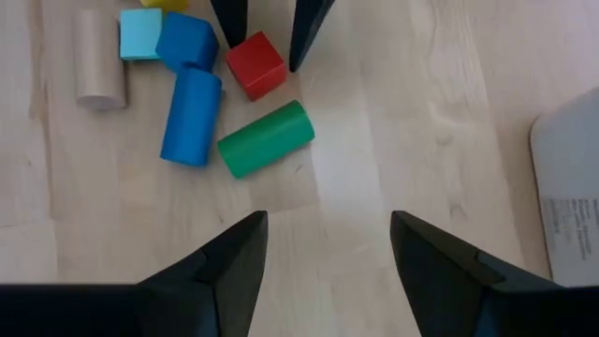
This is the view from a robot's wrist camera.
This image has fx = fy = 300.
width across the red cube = 33 millimeters
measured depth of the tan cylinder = 200 millimeters
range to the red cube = 206 millimeters
